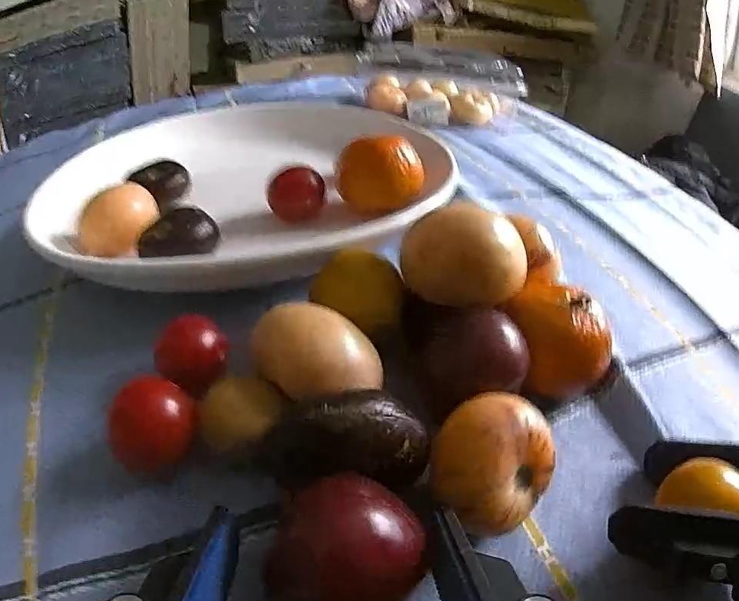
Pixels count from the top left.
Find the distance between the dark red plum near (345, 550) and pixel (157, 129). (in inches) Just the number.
13.7
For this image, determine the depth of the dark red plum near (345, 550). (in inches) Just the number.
3.5
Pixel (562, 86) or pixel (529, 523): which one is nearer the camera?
pixel (529, 523)
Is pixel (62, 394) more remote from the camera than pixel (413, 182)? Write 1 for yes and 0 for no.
0
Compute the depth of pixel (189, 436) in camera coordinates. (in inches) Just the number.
5.1
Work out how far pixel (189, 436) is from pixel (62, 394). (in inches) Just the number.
2.9
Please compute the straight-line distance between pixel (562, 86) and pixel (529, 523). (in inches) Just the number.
69.6
